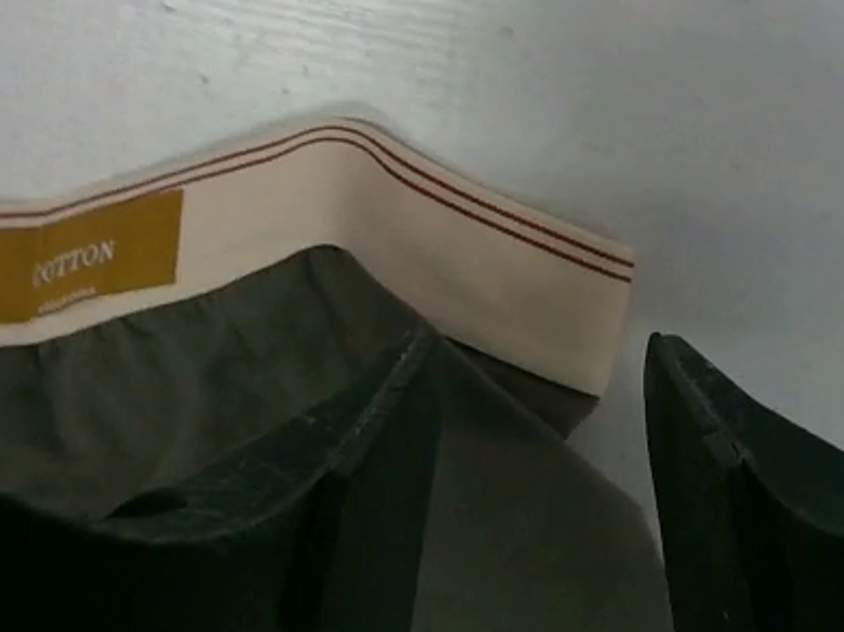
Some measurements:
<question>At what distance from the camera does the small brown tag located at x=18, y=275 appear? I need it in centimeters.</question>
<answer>Looks like 18.7 centimetres.</answer>
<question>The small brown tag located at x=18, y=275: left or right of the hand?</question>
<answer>The small brown tag located at x=18, y=275? left.</answer>
